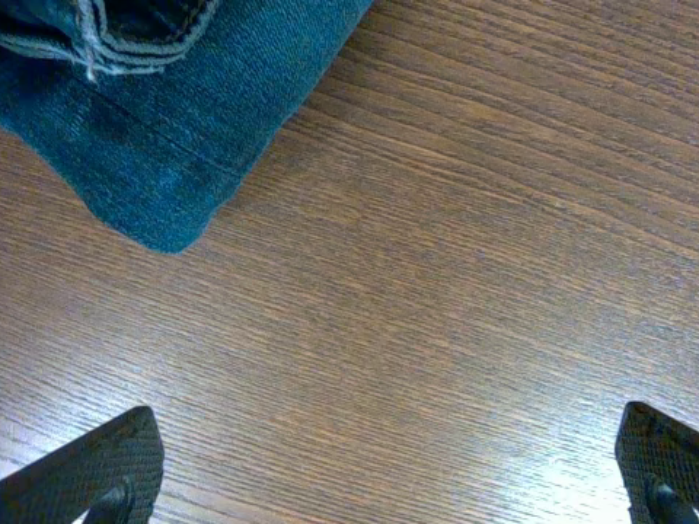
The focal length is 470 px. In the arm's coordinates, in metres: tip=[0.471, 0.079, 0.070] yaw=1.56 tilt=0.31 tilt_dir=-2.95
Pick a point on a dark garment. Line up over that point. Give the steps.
Dark garment: at (206, 67)
Where the gripper would land: (404, 323)
Gap right in the picture ≈ -0.046 m
Gap up in the picture ≈ 0.075 m
Picture right, in the arm's axes = (cos(yaw), sin(yaw)) = (cos(1.56), sin(1.56)) = (0.011, 1.000)
Picture up, in the arm's axes = (-sin(yaw), cos(yaw)) = (-1.000, 0.011)
Move = gap right · picture right + gap up · picture up = -0.046 · (0.011, 1.000) + 0.075 · (-1.000, 0.011) = (-0.076, -0.045) m
Target = tip + move = (0.471, 0.079) + (-0.076, -0.045) = (0.395, 0.034) m
Distance to move = √((-0.076)² + (-0.045)²) = 0.088 m
Already lined up (within 0.02 m)? 0.088 ≥ 0.02, so no
